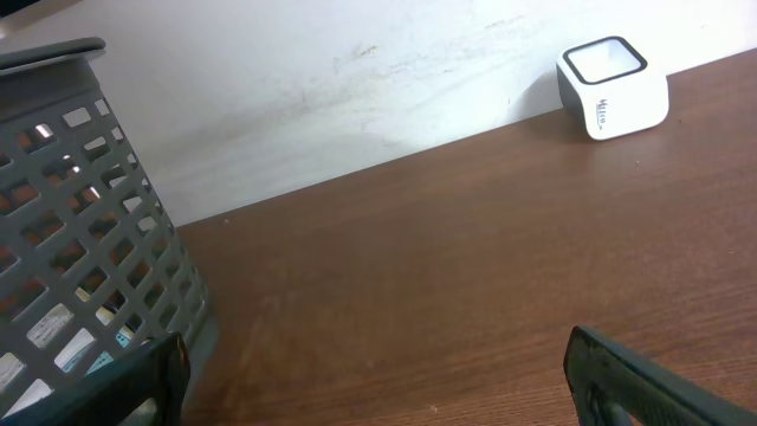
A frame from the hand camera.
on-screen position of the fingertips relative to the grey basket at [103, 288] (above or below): Below
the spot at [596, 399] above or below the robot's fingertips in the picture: Below
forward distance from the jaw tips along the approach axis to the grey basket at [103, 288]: 14.6 cm
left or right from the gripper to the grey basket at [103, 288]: Left
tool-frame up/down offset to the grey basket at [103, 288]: Down by 9.2 cm
